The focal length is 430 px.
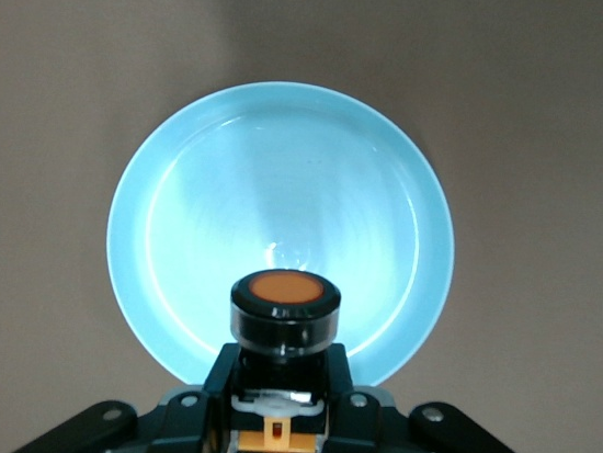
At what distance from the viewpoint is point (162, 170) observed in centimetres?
22.5

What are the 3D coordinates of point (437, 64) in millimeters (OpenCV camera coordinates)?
(72, -85, 220)

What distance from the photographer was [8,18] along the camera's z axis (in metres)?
0.22

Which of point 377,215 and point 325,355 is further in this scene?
point 377,215

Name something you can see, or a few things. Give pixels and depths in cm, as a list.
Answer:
- orange switch (285,309): 12.5 cm
- blue plate (285,206): 23.7 cm

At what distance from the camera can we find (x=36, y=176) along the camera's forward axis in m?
0.24

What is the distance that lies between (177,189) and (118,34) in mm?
85

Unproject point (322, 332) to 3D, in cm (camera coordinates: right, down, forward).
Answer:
(0.6, 3.2, 12.8)

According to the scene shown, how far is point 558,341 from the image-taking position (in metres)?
0.26

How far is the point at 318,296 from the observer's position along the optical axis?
0.446 feet

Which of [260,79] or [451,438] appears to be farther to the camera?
[260,79]

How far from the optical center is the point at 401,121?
22.8 centimetres

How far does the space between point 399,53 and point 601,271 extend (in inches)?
6.91

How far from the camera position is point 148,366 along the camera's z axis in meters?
0.27

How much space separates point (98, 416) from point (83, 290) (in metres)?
0.17

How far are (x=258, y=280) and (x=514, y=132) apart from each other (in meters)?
0.17

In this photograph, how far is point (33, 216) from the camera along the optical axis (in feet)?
0.80

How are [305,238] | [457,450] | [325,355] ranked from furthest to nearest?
[305,238] > [325,355] > [457,450]
